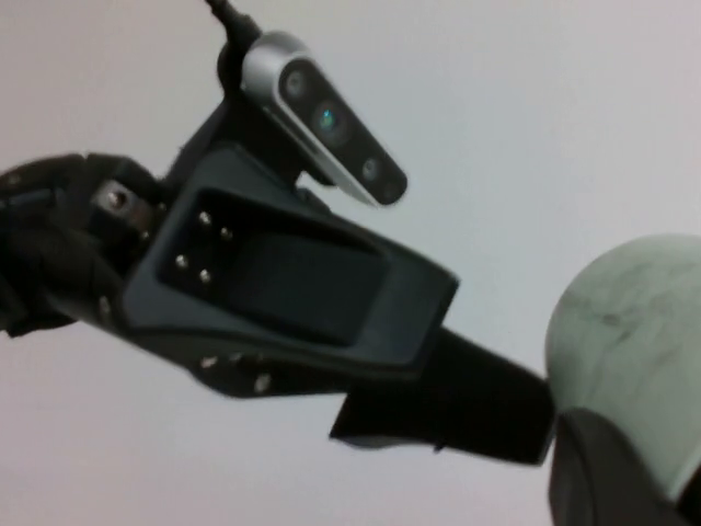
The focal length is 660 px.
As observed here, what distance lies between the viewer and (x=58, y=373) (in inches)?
23.42

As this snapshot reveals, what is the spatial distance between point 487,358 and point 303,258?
0.06 metres

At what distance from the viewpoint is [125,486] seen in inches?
23.91

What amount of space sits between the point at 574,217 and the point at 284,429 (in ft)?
1.02

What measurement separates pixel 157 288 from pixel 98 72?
1.565 ft

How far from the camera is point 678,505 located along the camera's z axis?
92 mm

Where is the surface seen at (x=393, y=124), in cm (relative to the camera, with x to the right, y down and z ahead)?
(3.8, -13.0, 56.5)

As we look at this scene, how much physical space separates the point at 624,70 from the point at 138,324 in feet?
1.69

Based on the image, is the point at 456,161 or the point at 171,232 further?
the point at 456,161

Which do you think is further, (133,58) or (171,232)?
(133,58)

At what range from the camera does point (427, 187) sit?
1.874ft

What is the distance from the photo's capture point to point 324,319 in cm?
14.4

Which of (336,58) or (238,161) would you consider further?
(336,58)

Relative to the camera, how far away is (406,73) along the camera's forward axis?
558 mm

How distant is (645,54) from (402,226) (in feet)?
0.79

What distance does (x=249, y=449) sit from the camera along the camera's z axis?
0.59 meters

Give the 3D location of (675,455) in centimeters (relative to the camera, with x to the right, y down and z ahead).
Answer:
(4.7, 2.6, 9.7)

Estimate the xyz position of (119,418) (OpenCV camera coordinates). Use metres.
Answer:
(-0.204, 0.126, 0.598)

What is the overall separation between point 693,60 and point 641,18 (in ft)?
0.18

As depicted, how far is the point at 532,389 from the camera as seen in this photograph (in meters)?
0.18

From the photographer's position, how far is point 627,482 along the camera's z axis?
0.09m
